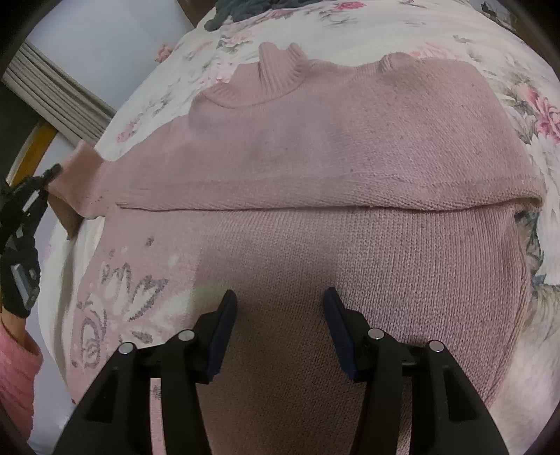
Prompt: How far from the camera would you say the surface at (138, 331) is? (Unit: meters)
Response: 0.140 meters from the camera.

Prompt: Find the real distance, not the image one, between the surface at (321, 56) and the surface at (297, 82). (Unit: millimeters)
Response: The distance is about 75 millimeters.

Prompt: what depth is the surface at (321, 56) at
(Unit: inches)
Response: It's roughly 8.2 inches from the lens.

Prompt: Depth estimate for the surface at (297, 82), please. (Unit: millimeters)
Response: Around 199 millimeters.

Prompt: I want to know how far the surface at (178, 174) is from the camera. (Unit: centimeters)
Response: 21.2 centimeters, roughly.

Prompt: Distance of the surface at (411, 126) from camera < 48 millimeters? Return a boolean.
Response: False

